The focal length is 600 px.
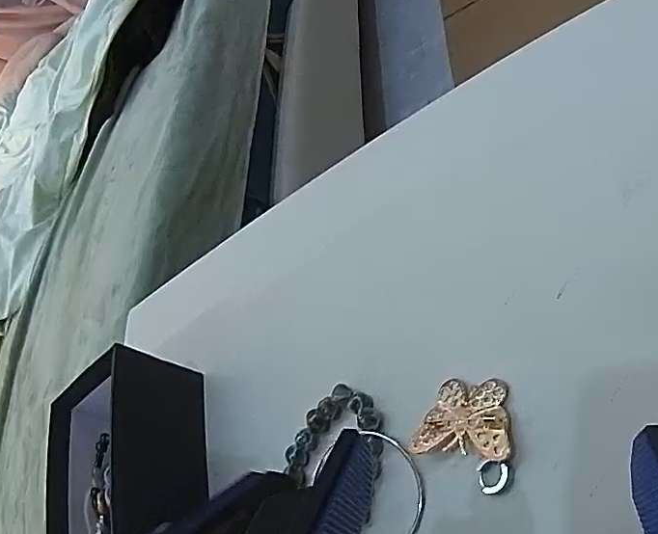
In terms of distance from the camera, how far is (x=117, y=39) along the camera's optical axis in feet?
2.485

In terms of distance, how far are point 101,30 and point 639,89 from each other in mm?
777

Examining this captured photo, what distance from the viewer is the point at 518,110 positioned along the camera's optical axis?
0.238m

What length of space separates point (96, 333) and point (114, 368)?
23.1 cm

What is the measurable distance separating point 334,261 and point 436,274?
0.067m

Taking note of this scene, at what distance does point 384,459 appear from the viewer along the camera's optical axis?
8.76 inches

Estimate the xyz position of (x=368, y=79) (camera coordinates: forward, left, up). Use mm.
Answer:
(1126, -64, 366)

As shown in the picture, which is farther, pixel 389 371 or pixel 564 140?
pixel 389 371

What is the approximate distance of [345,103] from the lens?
0.923 m

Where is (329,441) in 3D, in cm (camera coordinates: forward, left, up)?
(25.0, 0.2, -7.5)

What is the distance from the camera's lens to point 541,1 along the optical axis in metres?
0.913

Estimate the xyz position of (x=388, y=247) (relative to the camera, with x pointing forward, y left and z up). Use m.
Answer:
(0.265, -0.026, 0.009)

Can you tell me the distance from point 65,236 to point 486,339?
0.648 m

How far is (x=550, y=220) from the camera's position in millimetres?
206

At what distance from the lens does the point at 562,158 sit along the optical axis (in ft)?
0.692

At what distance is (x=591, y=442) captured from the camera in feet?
0.536

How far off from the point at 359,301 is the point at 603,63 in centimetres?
14.7

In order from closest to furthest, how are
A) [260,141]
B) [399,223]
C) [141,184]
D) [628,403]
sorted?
[628,403] < [399,223] < [141,184] < [260,141]

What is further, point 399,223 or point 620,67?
point 399,223

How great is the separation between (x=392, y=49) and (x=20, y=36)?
1.373 m

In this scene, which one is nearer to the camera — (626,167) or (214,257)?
(626,167)

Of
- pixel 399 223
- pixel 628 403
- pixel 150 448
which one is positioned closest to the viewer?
pixel 628 403

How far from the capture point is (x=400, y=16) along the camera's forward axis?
120.9cm
